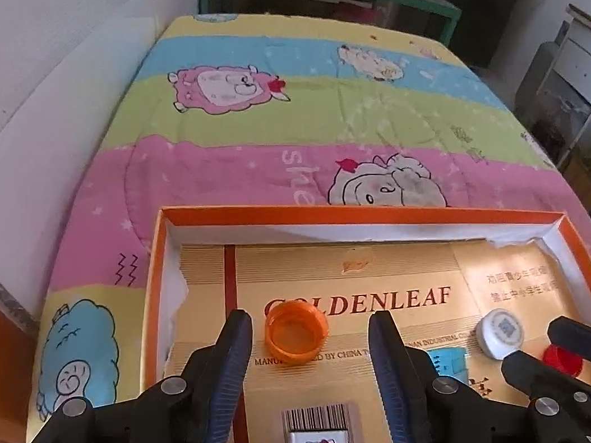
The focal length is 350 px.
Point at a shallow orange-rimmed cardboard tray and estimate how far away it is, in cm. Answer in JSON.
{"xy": [438, 266], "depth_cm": 21.6}
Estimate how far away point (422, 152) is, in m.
0.30
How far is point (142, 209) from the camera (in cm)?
20.7
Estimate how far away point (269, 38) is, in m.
0.42
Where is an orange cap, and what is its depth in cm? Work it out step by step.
Location: (295, 332)
Endpoints: (264, 332), (328, 332)
Size in the image = 328 - 264 = 64 px
Physical size: about 3.0 cm
Depth = focal length * physical size / size in the image = 350 * 3.0 / 64 = 16.4 cm
